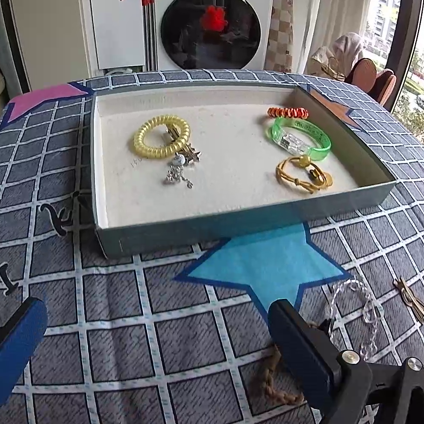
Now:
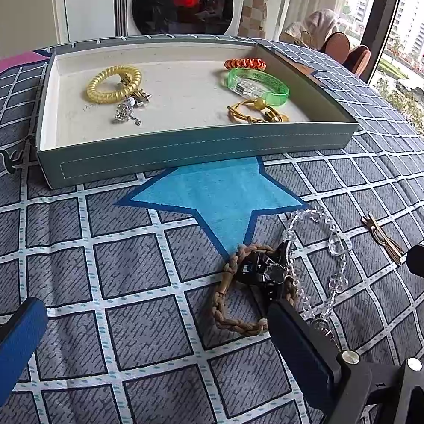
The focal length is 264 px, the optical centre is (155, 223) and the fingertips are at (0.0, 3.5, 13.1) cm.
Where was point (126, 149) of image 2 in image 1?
[182, 226]
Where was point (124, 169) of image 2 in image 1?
[180, 241]
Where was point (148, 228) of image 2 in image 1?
[206, 306]
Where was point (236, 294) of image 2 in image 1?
[282, 367]
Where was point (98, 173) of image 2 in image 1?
[154, 246]
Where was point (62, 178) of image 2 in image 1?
[119, 251]
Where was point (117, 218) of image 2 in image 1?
[176, 294]
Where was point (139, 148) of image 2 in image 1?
[199, 226]
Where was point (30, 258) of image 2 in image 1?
[91, 332]
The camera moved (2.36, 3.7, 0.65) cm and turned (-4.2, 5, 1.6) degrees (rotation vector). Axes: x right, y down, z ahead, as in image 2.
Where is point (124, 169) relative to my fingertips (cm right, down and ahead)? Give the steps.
In image 1: (180, 241)
Lens distortion: small
With the camera's turn undone = (180, 241) rotated by (4.2, -5, -1.6) degrees = (157, 221)
Parallax in y = 221 - 169 = 52 px
Pixels from centre = 221 - 223 = -2 px
Depth = (focal length · move down - pixels from centre · move ahead) / parallax = (264 · 3.7 - (-2) · 0.65) / 52 = (976.8 - (-1.3)) / 52 = 978.1 / 52 = 18.8 cm
Right of the camera ≈ -2.3 cm
Down from the camera ≈ -4.0 cm
Offset = (right, down, depth) - fingertips = (-2.3, -4.0, 18.8) - (0.0, 3.5, 13.1) = (-2.3, -7.5, 5.7) cm
Between the fingers? no
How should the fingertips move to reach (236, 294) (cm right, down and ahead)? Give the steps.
In image 1: (282, 367)
Lens distortion: too large to triangulate
Estimated depth ≈ 13.8 cm
Right of the camera ≈ 4.4 cm
Down from the camera ≈ 3.9 cm
Offset = (right, down, depth) - fingertips = (4.4, 3.9, 13.8) - (0.0, 3.5, 13.1) = (4.4, 0.4, 0.7) cm
Between the fingers? maybe
